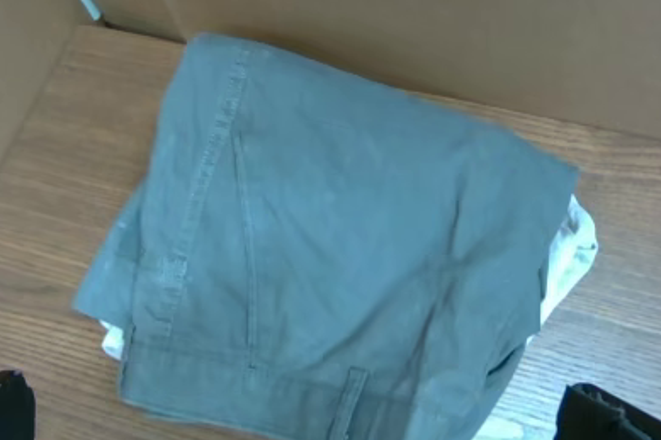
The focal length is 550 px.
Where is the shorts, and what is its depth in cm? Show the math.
Pixel: (330, 260)
Opposite edges: (145, 178), (516, 368)
Apparent size = sqrt((516 - 145)**2 + (368 - 178)**2) = 417 px
True size ~ 26.5 cm
Distance from the camera = focal length * true size / apparent size = 550 * 26.5 / 417 = 35.0 cm
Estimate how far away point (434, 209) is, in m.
0.344
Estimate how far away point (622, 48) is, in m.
0.371
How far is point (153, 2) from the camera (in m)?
0.488
